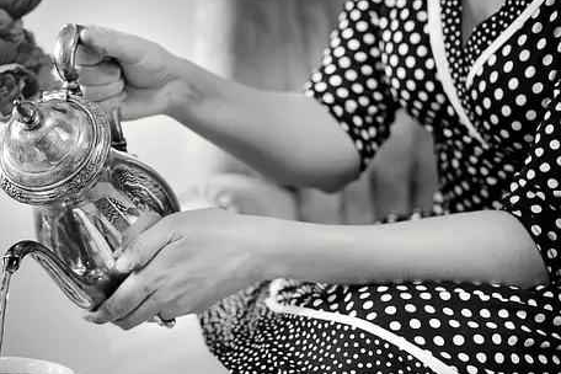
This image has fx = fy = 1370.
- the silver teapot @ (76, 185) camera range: 101.6 cm.
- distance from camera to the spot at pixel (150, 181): 110.3 cm.
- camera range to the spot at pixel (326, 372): 108.9 cm.
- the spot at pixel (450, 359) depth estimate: 106.5 cm.
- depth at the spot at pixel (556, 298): 110.7 cm.
